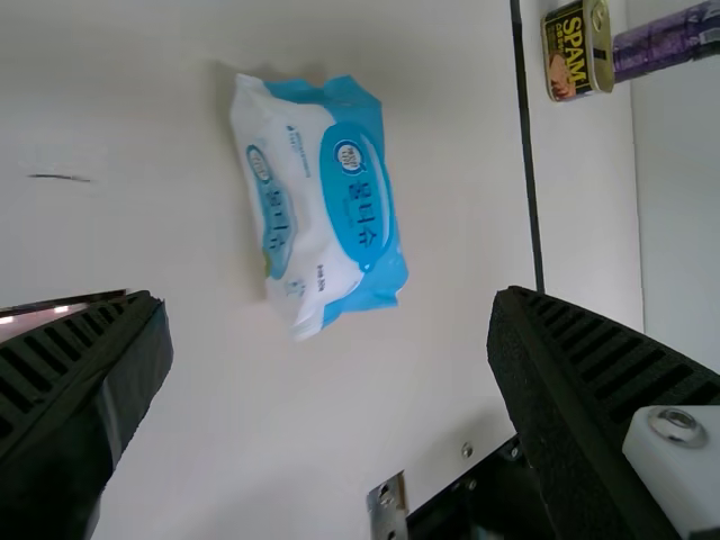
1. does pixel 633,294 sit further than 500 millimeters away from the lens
yes
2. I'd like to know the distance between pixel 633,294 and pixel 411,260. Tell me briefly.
495 millimeters or so.
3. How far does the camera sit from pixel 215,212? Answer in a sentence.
It's about 250 millimeters away.
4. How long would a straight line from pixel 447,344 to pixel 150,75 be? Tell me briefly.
Roughly 296 millimeters in a straight line.
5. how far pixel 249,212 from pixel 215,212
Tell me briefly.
21 millimeters
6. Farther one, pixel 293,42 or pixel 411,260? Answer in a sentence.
Pixel 411,260, it's more distant.
